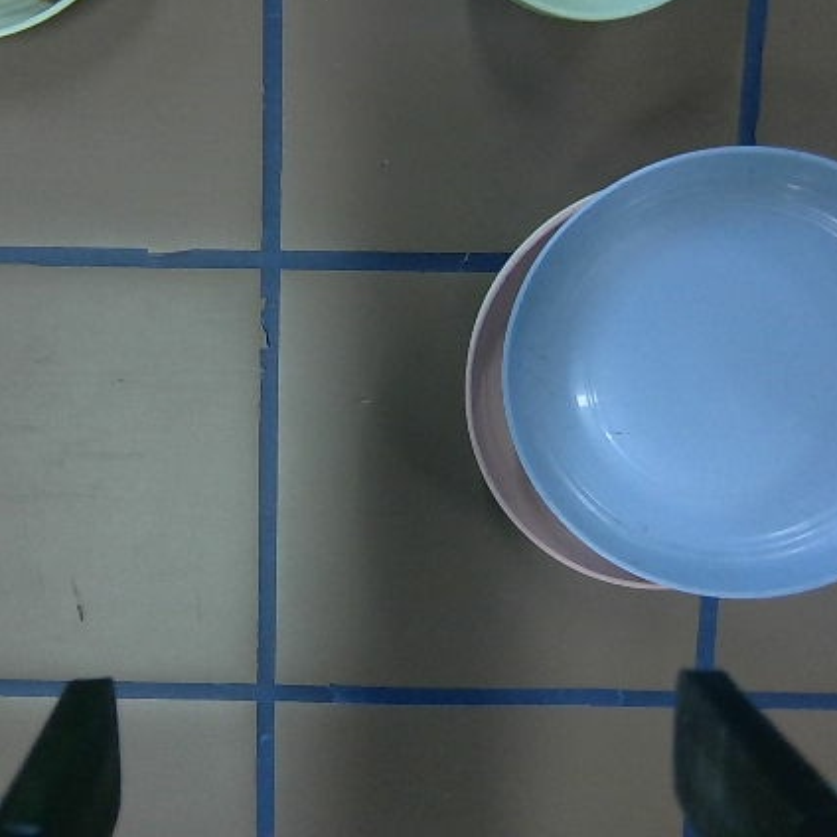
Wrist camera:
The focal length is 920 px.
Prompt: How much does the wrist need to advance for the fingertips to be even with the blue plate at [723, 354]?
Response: Looks like 27.1 centimeters.

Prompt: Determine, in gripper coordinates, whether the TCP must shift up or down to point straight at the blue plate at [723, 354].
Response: Shift up.

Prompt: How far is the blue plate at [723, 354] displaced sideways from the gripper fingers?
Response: 17.3 centimeters right.

